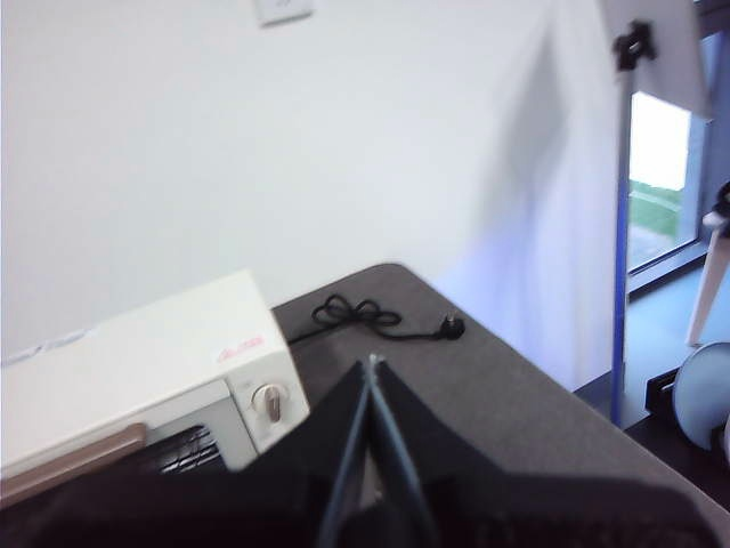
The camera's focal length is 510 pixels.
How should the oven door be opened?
Grip the handle and pull gently

Does the oven at (137, 354) lie beyond 31 centimetres of the camera? Return a boolean.
true

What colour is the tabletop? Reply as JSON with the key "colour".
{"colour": "grey"}

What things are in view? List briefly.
Toaster oven, power cord, table, wall, pole, window, gripper

Give the range difference of the surface at (477, 216) relative to the blue stand at (622, 227). Round it. Answer in a sentence.
The camera's distance to the surface at (477, 216) is greater than its distance to the blue stand at (622, 227) by 16 centimetres.

Okay, the surface at (267, 459) versus the surface at (142, 258): which one's closer to the camera? Answer in a sentence.
Of the surface at (267, 459) and the surface at (142, 258), the lower depth value goes to the surface at (267, 459).

